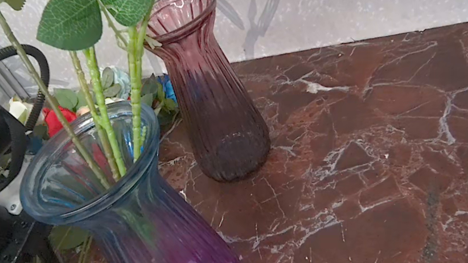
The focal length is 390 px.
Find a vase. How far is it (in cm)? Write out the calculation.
Pixel: (226, 124)
Edges: (176, 98), (236, 74)
Size in pixels = sqrt((236 - 176)^2 + (98 - 74)^2) = 65 px
Actual size: about 7.4 cm
Depth = focal length * actual size / size in pixels = 390 * 7.4 / 65 = 44.4 cm
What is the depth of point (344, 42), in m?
0.638
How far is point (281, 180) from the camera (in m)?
0.482
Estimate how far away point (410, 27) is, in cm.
62.6
